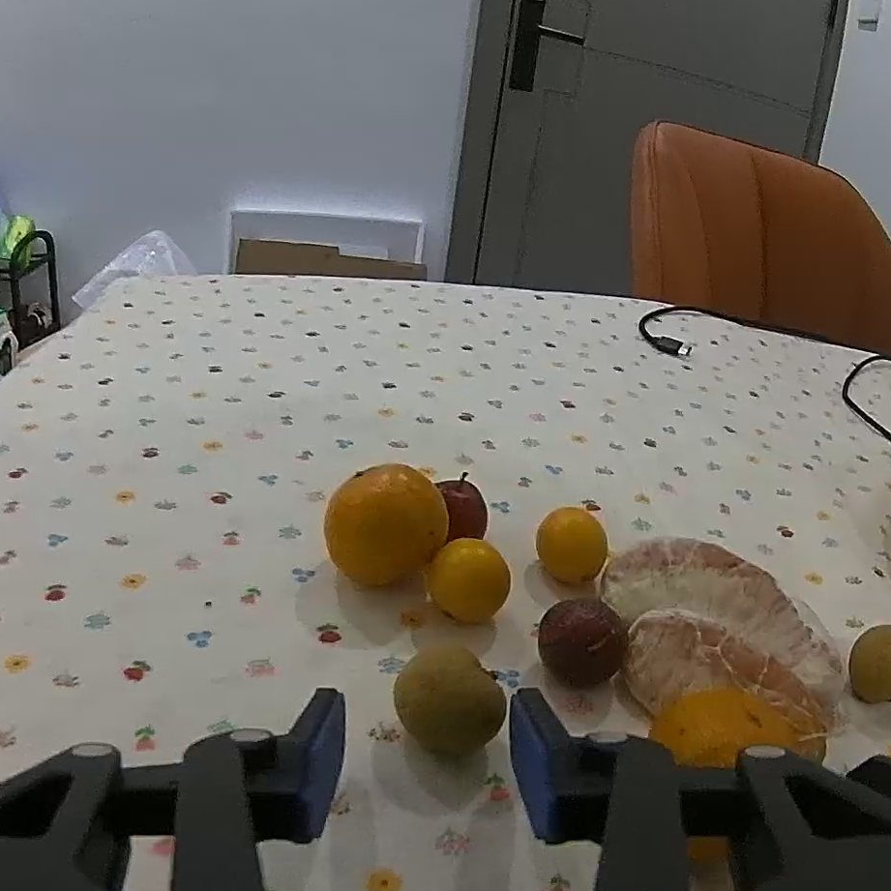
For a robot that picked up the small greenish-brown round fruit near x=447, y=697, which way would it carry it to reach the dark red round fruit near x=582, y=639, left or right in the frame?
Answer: right
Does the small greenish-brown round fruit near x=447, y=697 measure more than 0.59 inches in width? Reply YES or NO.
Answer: YES
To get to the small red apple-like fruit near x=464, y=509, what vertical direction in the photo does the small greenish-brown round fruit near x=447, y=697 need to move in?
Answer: up
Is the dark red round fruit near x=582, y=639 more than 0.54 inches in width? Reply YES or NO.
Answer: YES
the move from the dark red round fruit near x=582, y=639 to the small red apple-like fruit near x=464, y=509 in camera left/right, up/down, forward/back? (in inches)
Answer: left: 1.2 inches, up: 1.5 inches, forward: 1.9 inches
